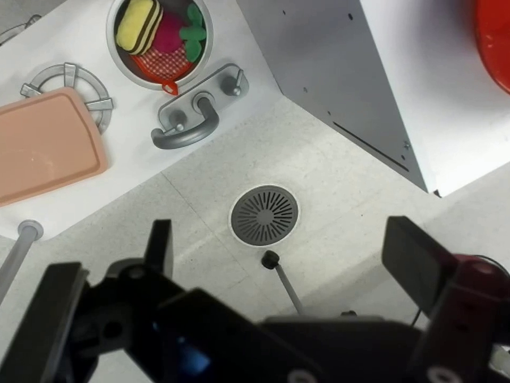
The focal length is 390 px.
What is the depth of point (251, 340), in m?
0.082
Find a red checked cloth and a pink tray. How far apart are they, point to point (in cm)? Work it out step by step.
Red checked cloth: pixel (165, 64), depth: about 63.3 cm
Pink tray: pixel (25, 146), depth: about 62.0 cm
Difference across the image: about 25.9 cm
Depth difference = 63.3 - 62.0 = 1.3 cm
Total distance = sqrt(difference across the image^2 + depth difference^2) = sqrt(25.9^2 + 1.3^2) = 25.9 cm
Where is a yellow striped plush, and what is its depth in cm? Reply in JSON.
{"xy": [137, 25], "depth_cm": 58.5}
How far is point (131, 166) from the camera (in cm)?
67.5
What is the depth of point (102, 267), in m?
1.289
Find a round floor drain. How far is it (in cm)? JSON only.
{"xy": [265, 215], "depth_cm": 123.8}
